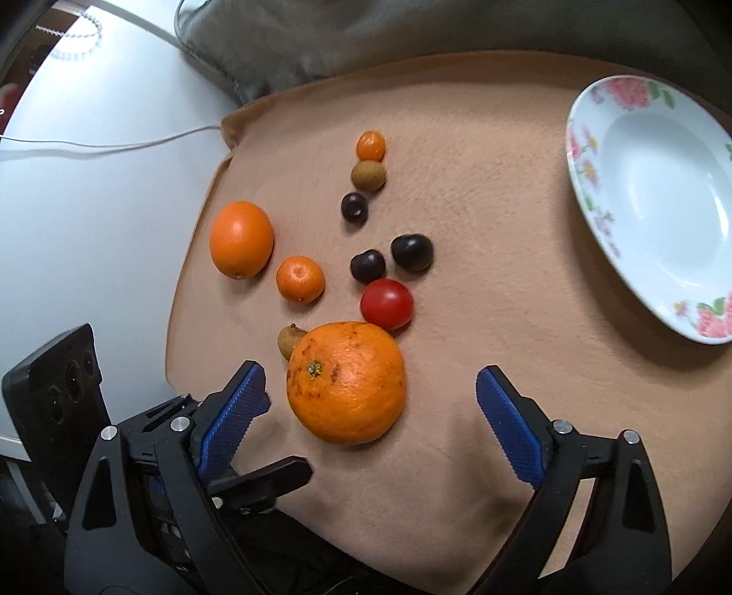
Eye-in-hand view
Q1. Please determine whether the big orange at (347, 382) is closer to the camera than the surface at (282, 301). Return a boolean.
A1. true

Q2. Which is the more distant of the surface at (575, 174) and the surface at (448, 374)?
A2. the surface at (448, 374)

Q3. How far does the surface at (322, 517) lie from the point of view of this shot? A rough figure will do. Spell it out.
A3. one hundred seventy-five millimetres

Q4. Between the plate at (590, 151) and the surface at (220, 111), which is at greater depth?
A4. the surface at (220, 111)

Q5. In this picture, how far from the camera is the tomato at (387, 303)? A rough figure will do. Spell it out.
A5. one hundred sixty-three millimetres

